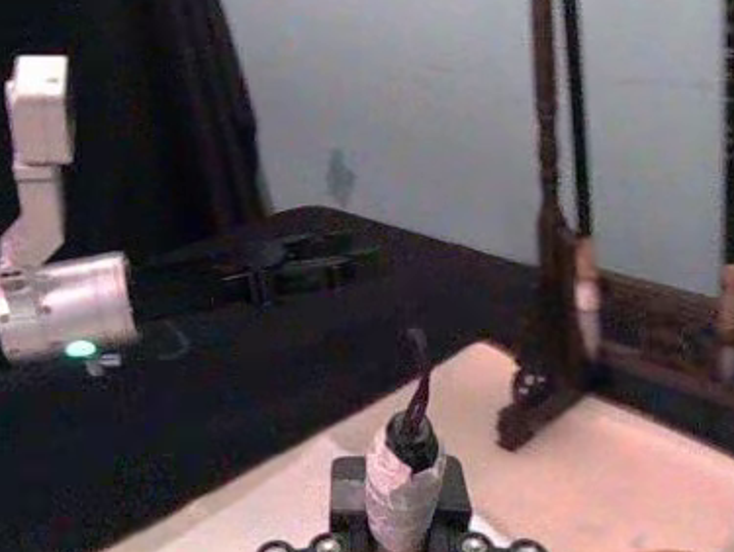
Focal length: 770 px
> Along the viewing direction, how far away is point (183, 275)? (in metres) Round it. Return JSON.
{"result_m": 0.46}
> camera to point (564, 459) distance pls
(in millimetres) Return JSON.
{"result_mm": 471}
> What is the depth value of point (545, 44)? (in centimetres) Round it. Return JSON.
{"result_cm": 41}
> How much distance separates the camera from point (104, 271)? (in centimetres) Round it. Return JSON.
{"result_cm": 45}
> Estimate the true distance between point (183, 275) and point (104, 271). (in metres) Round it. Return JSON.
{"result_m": 0.05}
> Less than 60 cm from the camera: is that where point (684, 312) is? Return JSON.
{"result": true}
